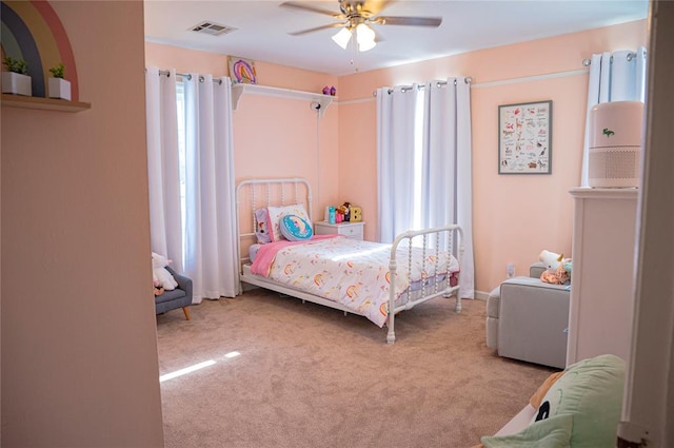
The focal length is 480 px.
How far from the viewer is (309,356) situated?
3406mm

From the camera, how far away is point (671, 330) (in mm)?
508

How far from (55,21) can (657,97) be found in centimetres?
129

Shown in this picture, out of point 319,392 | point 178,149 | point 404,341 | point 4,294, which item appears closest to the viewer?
point 4,294

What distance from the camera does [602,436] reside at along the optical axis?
4.06 feet

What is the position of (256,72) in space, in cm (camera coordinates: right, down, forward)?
(-89, -167, 523)

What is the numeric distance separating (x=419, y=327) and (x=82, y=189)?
3246mm

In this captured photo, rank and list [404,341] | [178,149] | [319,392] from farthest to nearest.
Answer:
[178,149] → [404,341] → [319,392]

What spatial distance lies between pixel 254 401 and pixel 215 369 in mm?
556

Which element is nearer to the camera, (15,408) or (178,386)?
(15,408)

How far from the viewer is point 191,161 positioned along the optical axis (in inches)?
186

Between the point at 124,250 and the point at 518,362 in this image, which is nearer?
the point at 124,250

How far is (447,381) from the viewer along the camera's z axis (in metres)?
3.00

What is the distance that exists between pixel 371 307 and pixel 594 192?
214cm

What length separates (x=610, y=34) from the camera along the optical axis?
3.94 metres

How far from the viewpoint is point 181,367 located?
322cm

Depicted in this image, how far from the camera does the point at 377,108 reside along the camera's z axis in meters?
5.49

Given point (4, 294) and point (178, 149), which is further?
point (178, 149)

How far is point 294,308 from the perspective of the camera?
463 cm

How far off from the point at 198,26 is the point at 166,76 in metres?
0.70

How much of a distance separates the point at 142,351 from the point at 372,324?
2.91m

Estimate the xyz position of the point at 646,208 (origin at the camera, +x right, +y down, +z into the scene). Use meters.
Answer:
(0.33, -0.02, 0.51)

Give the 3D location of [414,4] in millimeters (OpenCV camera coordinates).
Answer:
(557, -1577, 3420)
